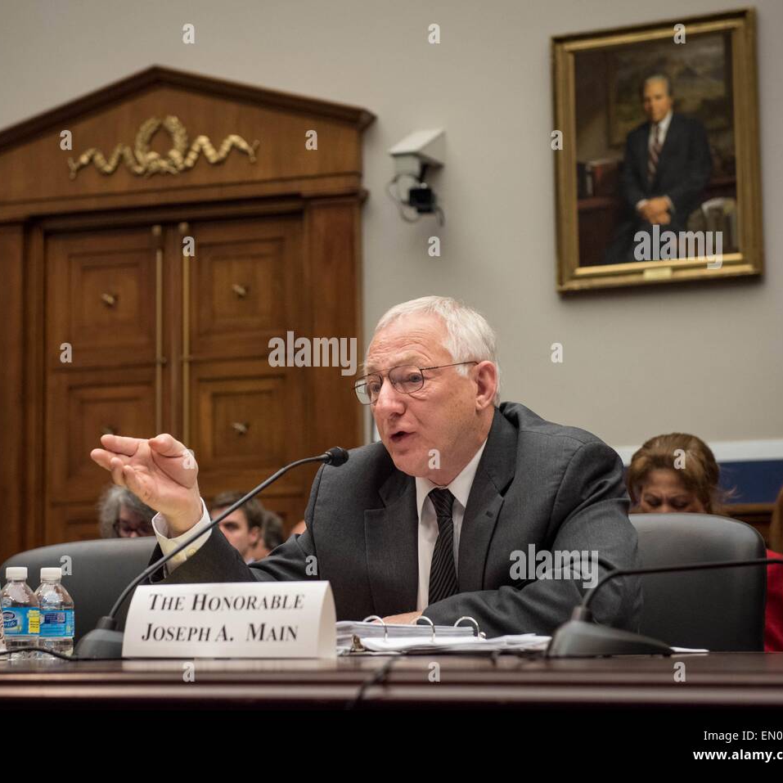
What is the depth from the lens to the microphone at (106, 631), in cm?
168.8
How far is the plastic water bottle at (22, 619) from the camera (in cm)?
237.5
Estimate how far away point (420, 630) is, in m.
1.872
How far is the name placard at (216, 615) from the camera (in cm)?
152.8
